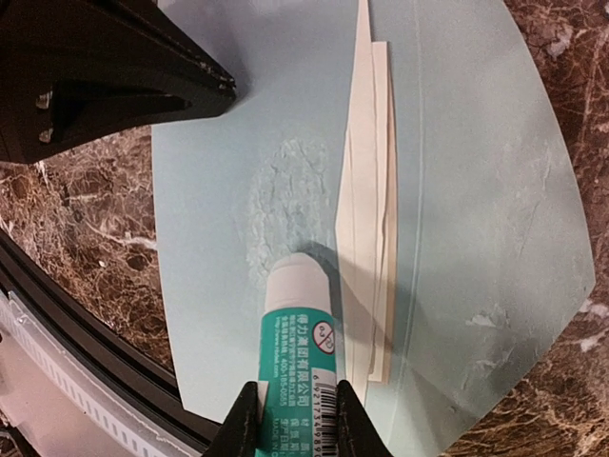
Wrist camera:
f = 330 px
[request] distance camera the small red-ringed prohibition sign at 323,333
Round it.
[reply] 9 centimeters.
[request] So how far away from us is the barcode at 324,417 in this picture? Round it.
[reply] 7 centimeters.
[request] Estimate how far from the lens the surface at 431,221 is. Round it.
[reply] 10 centimeters.
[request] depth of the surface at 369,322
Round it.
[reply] 11 centimeters.
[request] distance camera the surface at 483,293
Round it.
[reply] 10 centimeters.
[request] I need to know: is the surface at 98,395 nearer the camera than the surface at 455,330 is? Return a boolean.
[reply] False
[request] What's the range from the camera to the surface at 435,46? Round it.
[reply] 9 centimeters.
